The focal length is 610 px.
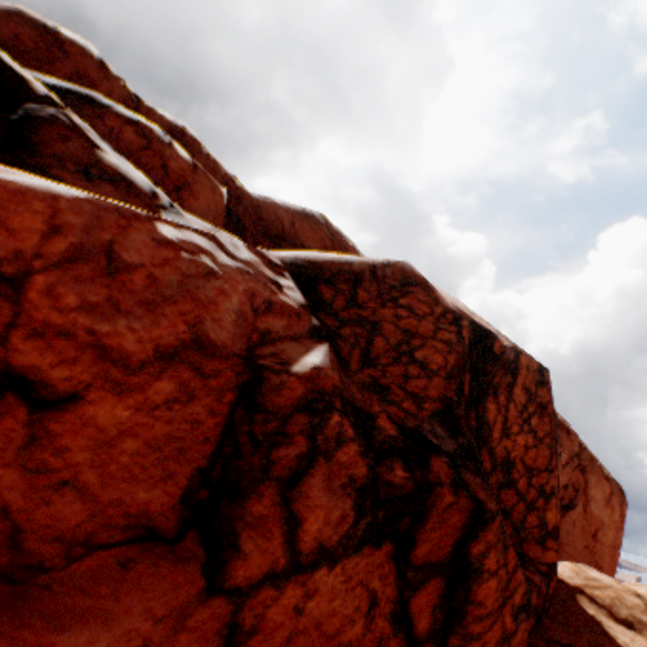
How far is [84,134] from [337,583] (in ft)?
42.2

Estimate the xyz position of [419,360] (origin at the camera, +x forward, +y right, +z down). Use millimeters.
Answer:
(10308, 1673, 687)

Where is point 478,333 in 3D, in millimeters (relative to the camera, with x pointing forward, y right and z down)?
(11868, 3094, 265)

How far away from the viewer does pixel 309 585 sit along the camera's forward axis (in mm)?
7383

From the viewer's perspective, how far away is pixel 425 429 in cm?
933

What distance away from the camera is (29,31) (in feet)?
73.5

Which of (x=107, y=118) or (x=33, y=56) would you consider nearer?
(x=107, y=118)

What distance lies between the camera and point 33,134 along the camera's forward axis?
15118 mm

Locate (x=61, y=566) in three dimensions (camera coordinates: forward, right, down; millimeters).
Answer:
(6398, -2738, 2593)

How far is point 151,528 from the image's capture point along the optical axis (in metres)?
6.93

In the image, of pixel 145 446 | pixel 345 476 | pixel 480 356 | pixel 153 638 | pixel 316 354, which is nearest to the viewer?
pixel 153 638

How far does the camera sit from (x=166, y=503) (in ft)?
23.2

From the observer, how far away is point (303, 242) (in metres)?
28.0

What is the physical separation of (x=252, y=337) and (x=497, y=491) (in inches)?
257

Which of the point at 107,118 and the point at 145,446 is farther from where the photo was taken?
the point at 107,118

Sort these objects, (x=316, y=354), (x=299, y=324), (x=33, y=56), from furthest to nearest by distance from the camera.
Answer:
(x=33, y=56) > (x=299, y=324) > (x=316, y=354)

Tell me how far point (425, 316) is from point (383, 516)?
13.6ft

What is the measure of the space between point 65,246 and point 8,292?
28.9 inches

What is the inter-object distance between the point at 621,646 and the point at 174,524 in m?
11.2

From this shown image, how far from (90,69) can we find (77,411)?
19075 millimetres

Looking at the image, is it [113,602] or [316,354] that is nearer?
[113,602]

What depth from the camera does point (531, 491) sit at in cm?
1241

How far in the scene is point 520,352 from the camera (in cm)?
1276
